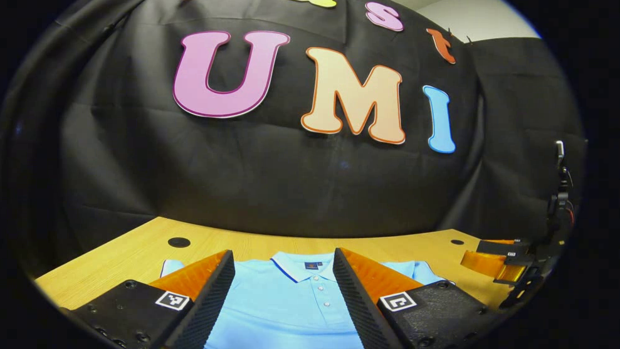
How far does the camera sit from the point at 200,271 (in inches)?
3.92

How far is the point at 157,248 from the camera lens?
307 millimetres

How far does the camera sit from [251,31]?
438 millimetres

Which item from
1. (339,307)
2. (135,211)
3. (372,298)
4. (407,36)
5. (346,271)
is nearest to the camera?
(372,298)

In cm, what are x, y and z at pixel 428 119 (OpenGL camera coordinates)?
(39.2, 19.5, -55.1)

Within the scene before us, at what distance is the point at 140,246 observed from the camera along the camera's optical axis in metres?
0.289

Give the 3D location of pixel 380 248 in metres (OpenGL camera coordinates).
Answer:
(0.191, -0.221, -0.475)

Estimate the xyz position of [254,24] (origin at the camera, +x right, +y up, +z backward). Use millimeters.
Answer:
(-154, 532, -438)

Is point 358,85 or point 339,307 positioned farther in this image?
point 358,85

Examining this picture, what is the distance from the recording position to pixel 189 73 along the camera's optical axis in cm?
41.2

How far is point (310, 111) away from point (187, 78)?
0.363 metres

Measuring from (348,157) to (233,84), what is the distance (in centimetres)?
37.7

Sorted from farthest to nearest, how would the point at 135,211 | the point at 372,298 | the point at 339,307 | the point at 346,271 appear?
the point at 135,211 > the point at 339,307 > the point at 346,271 > the point at 372,298

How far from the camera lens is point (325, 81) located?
493 mm

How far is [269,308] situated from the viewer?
0.779ft

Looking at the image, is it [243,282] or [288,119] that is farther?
[288,119]

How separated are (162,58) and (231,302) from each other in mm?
716

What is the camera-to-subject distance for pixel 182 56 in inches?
15.64

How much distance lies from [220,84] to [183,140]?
0.639 ft

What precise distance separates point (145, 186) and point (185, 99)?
1.000 feet

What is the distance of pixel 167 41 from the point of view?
1.209 feet

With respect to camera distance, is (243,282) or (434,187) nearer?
(243,282)

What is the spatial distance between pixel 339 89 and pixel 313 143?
18.6 centimetres
